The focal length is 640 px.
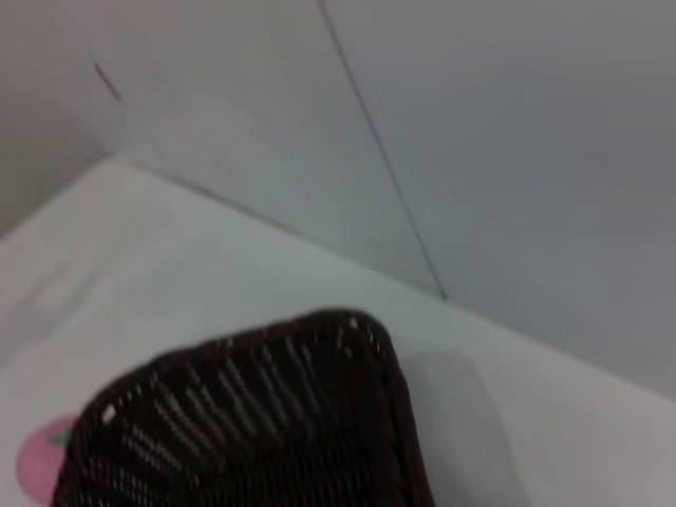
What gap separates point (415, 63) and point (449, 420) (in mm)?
237

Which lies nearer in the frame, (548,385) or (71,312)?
(548,385)

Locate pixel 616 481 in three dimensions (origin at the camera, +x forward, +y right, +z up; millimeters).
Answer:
(372, 156, -130)

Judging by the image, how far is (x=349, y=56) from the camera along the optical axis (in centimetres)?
34.8

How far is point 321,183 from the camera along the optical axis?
1.614ft

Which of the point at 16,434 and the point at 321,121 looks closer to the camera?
the point at 321,121

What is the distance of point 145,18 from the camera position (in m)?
0.490

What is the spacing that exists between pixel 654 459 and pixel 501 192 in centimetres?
18.0

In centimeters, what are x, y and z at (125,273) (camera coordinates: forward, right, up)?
(66.2, -22.6, -1.9)

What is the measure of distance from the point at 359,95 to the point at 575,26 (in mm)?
150

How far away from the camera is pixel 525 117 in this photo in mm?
293

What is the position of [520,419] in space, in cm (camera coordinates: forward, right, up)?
(41.4, 11.2, -10.6)

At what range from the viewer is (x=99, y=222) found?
749 millimetres

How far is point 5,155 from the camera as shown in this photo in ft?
2.869

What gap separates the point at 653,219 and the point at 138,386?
0.316 meters

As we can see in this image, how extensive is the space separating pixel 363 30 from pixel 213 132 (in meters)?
0.271

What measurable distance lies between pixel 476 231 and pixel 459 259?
44 millimetres

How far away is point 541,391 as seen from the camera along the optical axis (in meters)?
0.422

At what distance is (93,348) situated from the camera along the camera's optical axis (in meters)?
0.598

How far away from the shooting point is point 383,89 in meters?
0.350

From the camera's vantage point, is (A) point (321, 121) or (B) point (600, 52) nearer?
(B) point (600, 52)

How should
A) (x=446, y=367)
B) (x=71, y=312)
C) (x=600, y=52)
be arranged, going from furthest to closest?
(x=71, y=312)
(x=446, y=367)
(x=600, y=52)

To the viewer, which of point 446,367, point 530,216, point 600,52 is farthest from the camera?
point 446,367
